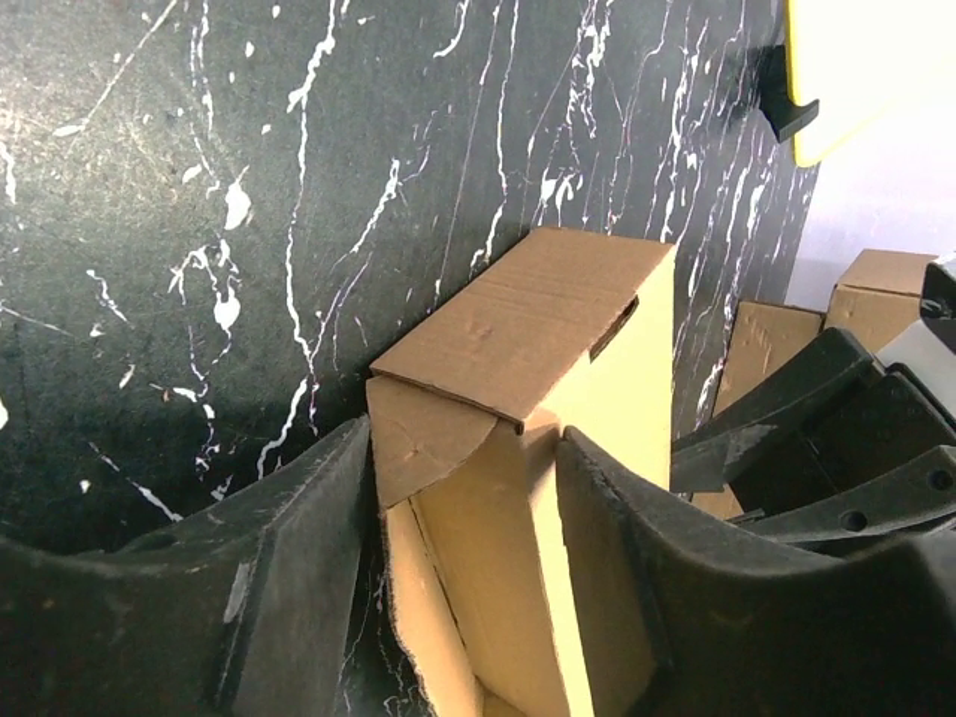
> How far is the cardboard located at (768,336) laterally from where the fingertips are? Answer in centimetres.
right: 24.4
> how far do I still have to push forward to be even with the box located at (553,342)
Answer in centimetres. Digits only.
2.1
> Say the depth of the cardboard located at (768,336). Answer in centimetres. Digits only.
47.2
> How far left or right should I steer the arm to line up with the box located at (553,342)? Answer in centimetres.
right: 2.4
